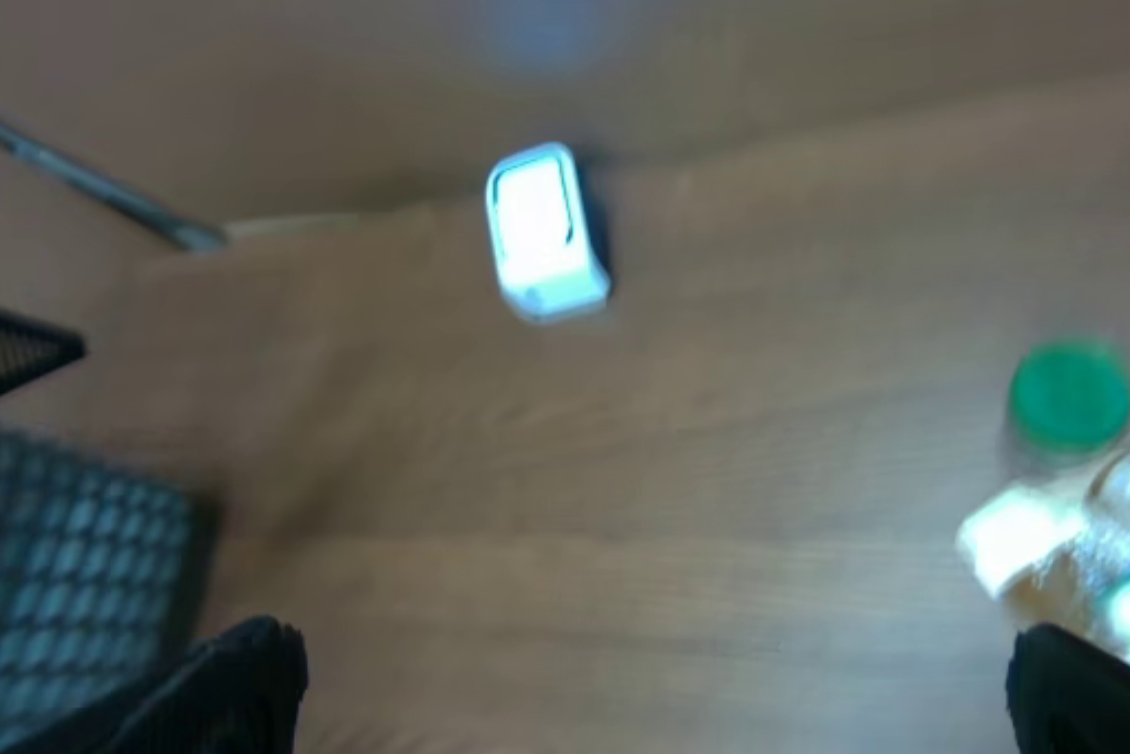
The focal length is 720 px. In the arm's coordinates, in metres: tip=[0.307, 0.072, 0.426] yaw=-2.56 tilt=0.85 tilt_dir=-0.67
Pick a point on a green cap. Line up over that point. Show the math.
Green cap: pixel (1071, 385)
Where the gripper would land: (891, 670)
Error right in the image ≈ 0.122 m
Error up in the image ≈ 0.156 m
Image right, in the arm's axes = (cos(yaw), sin(yaw)) = (cos(-2.56), sin(-2.56)) = (-0.836, -0.549)
Image up, in the arm's axes = (-sin(yaw), cos(yaw)) = (0.549, -0.836)
Move = error right × image right + error up × image up = 0.122 × (-0.836, -0.549) + 0.156 × (0.549, -0.836) = (-0.016, -0.197) m
Target = tip + move = (0.307, 0.072) + (-0.016, -0.197) = (0.291, -0.125) m
Length of the move = √((-0.016)² + (-0.197)²) = 0.198 m
Lined up before moving (within 0.02 m)? 0.198 ≥ 0.02, so no
